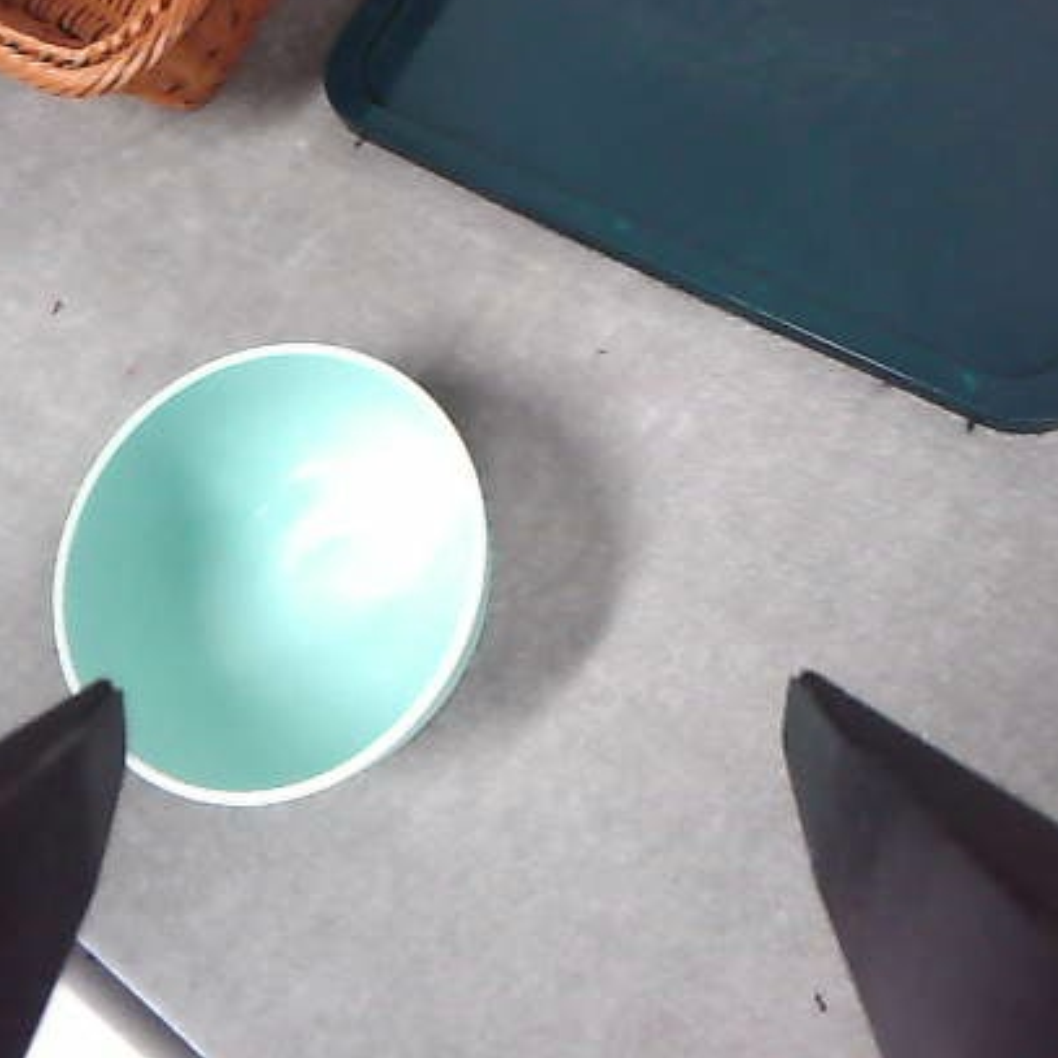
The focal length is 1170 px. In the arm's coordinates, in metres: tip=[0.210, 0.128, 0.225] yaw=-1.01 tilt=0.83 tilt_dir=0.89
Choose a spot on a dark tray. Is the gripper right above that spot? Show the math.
Dark tray: at (812, 102)
Where the gripper would land: (712, 847)
Offset right in the picture ~ 0.048 m
Offset up in the picture ~ 0.211 m
Picture right, in the arm's axes = (cos(yaw), sin(yaw)) = (cos(-1.01), sin(-1.01)) = (0.532, -0.847)
Picture up, in the arm's axes = (-sin(yaw), cos(yaw)) = (0.847, 0.532)
Move = offset right * picture right + offset up * picture up = 0.048 * (0.532, -0.847) + 0.211 * (0.847, 0.532) = (0.204, 0.072) m
New position = tip + move = (0.210, 0.128) + (0.204, 0.072) = (0.414, 0.200) m
Distance to move = sqrt(0.204**2 + 0.072**2) = 0.216 m
Lined up (within 0.02 m)? 0.216 >= 0.02, so no
